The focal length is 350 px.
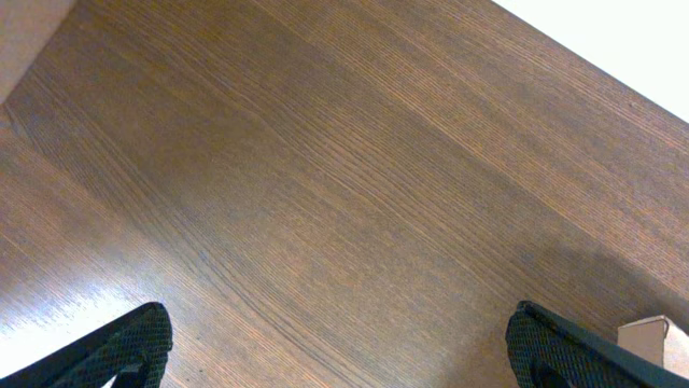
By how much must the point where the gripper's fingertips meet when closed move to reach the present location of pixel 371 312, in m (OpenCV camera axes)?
(0.027, 0.086, 0.264)

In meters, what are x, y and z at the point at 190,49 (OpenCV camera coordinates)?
(-0.177, -0.166, 0.393)

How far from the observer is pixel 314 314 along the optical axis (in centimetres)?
36.2

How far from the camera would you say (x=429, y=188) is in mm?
365

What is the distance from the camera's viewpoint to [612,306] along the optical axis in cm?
34.6

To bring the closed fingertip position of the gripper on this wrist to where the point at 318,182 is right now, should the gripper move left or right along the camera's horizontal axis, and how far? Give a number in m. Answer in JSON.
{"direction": "left", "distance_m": 0.029}

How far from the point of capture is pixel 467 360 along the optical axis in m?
0.350

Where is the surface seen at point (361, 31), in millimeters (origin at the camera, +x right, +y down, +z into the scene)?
(16, -180, 382)

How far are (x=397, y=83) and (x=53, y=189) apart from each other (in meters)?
0.402

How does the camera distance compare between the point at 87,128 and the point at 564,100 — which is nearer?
the point at 564,100

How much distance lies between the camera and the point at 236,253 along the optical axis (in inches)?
14.64

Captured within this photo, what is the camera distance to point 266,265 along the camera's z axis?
14.53 inches

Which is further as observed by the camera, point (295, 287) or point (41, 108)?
point (41, 108)

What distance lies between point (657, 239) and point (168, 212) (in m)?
0.508

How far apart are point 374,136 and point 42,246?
0.388m

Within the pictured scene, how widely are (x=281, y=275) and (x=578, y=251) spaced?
30.5 cm

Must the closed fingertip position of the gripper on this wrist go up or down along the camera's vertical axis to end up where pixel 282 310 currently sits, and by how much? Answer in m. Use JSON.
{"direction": "down", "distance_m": 0.086}

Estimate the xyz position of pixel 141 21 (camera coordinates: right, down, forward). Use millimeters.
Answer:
(-236, -201, 399)

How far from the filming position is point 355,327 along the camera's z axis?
0.359 m

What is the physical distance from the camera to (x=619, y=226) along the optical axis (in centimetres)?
35.1

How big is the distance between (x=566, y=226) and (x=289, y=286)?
0.292 metres

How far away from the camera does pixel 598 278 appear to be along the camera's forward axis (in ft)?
1.143

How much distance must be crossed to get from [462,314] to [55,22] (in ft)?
1.833

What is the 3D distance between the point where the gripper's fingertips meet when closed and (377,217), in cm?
27.3

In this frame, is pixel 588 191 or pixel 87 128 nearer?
pixel 588 191
